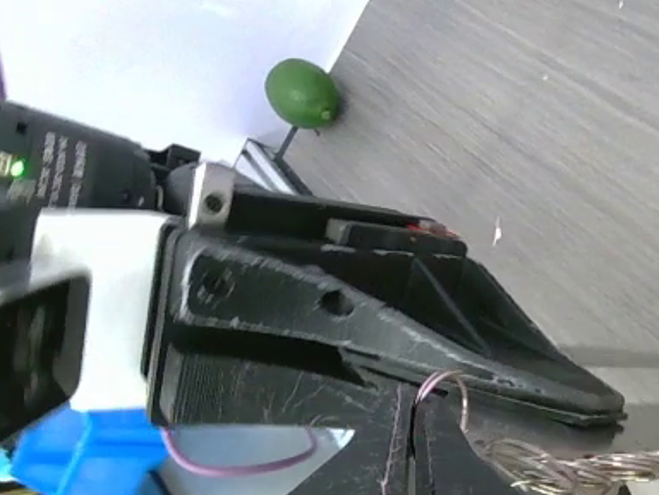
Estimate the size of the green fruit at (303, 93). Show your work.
True size ≈ 8.1 cm
Endpoints: (270, 70), (337, 118)
Apparent size = √((337 - 270)² + (118 - 70)²) = 82 px
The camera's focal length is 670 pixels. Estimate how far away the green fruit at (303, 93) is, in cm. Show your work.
Distance from the camera = focal length × true size / apparent size = 670 × 8.1 / 82 = 66.2 cm
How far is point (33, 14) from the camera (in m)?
0.598
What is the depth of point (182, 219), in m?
0.192
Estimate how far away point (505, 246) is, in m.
0.523
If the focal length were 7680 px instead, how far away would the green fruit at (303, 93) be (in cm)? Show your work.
Distance from the camera = focal length × true size / apparent size = 7680 × 8.1 / 82 = 758.6 cm
